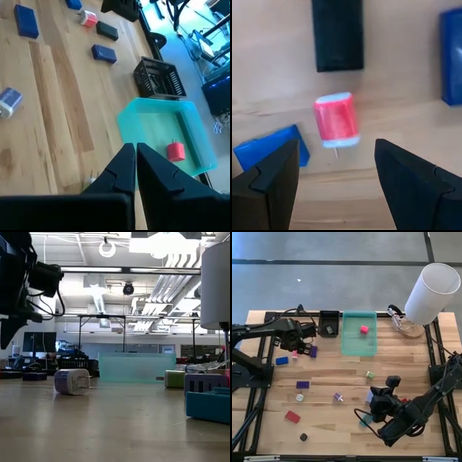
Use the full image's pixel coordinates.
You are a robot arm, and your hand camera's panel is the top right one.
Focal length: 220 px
If the hand keeps moving straight where it points, how far until the fingertips are level with the black block at (x=337, y=31)?
A: 27 centimetres
B: 13 centimetres
C: 6 centimetres
Answer:
C
If I want the fingers aimed exactly at the black block at (x=337, y=31), how do I shift them without going forward?
A: right by 0 centimetres, down by 6 centimetres
B: right by 0 centimetres, up by 6 centimetres
Answer:
B
